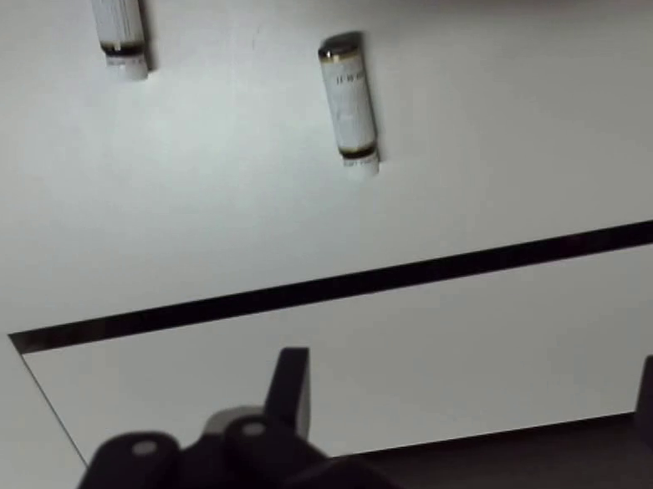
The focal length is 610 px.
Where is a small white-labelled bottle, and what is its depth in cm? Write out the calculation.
Pixel: (339, 51)
Edges: (330, 111), (370, 103)
Apparent size = √((370 − 330)² + (111 − 103)²) = 41 px
Real size ≈ 2.4 cm
Depth = focal length × real size / apparent size = 610 × 2.4 / 41 = 35.7 cm
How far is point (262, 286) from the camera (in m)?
0.441
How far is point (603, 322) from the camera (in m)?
0.465
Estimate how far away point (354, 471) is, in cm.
9.5
